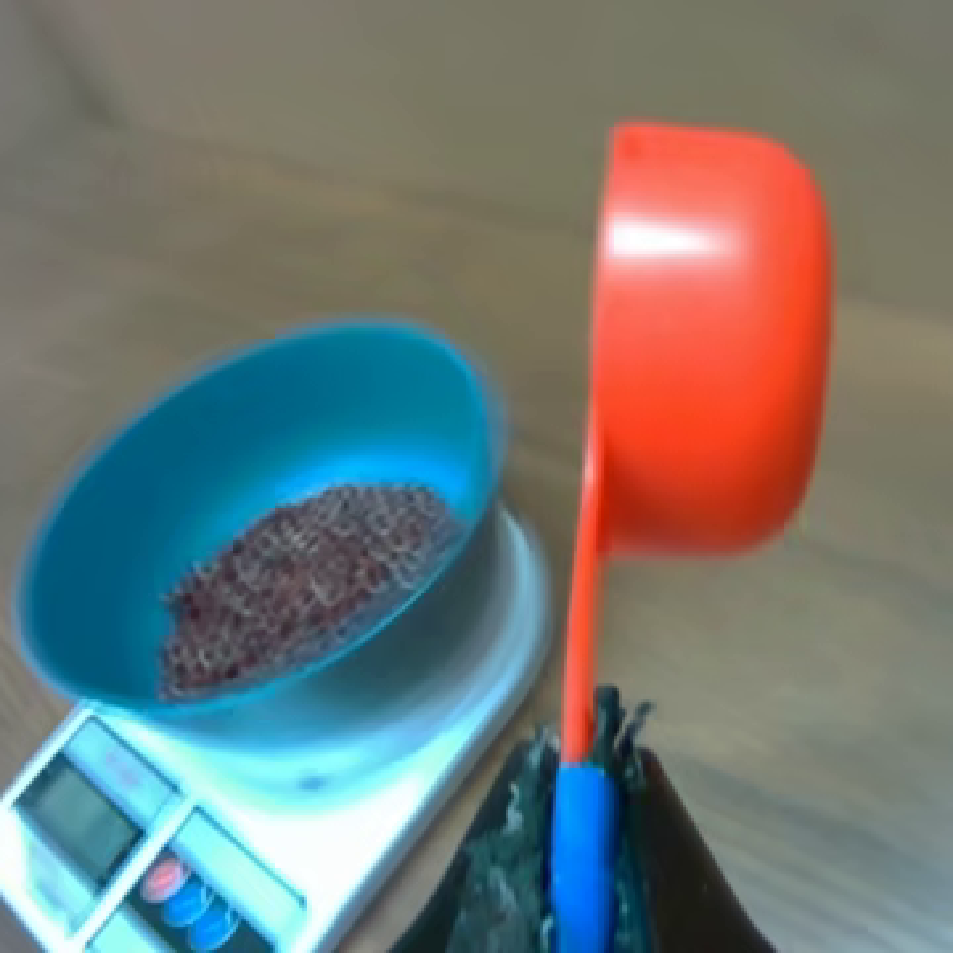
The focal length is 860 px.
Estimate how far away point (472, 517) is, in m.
0.265
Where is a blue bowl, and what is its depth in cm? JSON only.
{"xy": [353, 401], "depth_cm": 35.9}
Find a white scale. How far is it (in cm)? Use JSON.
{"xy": [165, 845], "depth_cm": 30.0}
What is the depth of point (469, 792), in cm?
31.1
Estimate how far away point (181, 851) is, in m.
0.296
